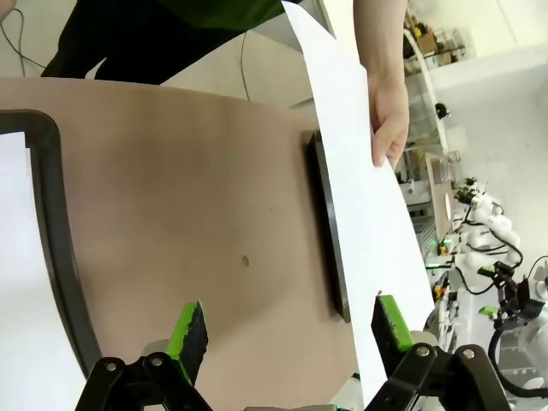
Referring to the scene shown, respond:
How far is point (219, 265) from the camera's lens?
0.390 metres

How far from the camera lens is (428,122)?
3.390 metres

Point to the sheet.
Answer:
(360, 196)

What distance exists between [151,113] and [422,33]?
3970 mm

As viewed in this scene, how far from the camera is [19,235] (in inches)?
7.98

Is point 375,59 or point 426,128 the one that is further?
point 426,128

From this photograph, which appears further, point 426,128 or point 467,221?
point 426,128

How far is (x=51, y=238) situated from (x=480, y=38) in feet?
16.638

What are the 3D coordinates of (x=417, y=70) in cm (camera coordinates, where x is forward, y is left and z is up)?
(308.7, -165.1, 173.2)

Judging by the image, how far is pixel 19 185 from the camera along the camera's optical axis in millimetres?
206

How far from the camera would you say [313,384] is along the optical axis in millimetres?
524

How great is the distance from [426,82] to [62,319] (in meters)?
3.672

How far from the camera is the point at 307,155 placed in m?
0.590

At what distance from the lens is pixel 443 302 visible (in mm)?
2017

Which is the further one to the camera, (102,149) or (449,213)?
(449,213)

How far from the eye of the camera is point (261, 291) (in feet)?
1.464

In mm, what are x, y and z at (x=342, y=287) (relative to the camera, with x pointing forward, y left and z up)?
(596, -132, -138)

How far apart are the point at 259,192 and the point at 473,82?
4.092 m
